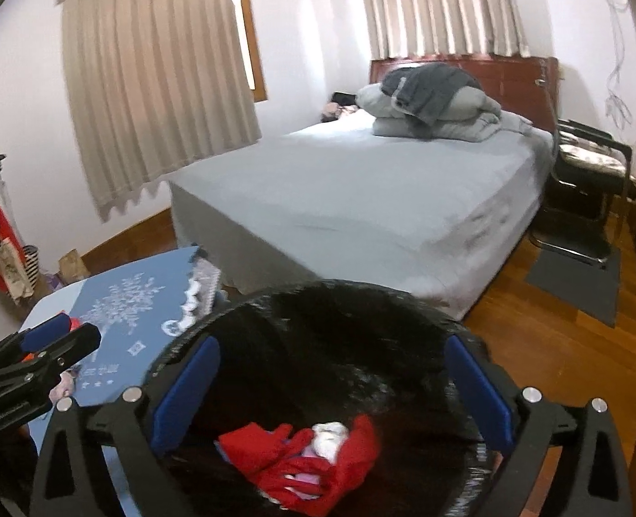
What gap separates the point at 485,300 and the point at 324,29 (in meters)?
3.076

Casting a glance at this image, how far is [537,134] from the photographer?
3.938 ft

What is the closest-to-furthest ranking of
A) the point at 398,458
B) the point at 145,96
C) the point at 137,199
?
1. the point at 398,458
2. the point at 145,96
3. the point at 137,199

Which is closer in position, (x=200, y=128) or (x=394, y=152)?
(x=394, y=152)

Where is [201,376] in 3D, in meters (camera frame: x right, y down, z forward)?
(-0.045, 0.045, 0.095)

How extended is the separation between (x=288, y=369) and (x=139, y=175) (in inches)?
84.74

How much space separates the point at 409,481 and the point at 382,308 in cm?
18.5

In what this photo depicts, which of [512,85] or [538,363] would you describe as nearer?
[538,363]

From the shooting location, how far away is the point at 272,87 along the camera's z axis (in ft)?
7.527

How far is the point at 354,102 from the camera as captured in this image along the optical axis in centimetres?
252.1

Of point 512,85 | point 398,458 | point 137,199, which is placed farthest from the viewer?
point 137,199

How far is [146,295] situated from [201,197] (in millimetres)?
767

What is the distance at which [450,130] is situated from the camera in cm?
113.1

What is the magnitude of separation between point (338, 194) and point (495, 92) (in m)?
1.818

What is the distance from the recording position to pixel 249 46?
1959 mm

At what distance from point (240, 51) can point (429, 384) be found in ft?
8.639

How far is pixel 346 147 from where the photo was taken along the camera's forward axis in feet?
4.090

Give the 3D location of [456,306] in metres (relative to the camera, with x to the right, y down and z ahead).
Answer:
(0.345, 0.121, 0.633)

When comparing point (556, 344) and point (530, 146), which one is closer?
point (556, 344)

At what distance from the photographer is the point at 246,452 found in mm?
276

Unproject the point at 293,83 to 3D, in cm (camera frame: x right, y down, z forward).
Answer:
(-26.9, -175.3, 240.7)

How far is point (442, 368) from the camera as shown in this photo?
0.212 m

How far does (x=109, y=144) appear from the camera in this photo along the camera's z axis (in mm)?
1524
